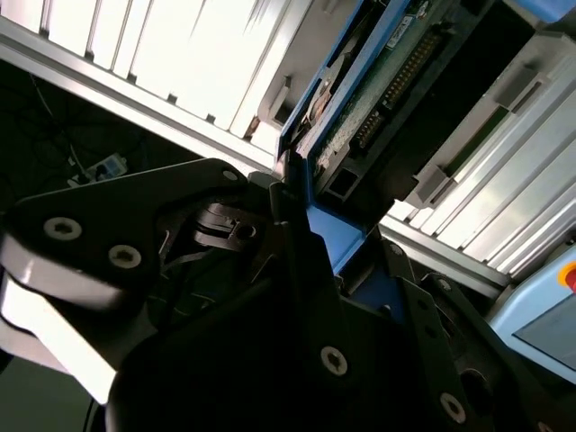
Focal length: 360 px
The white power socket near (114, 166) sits 128.1 cm from the camera.
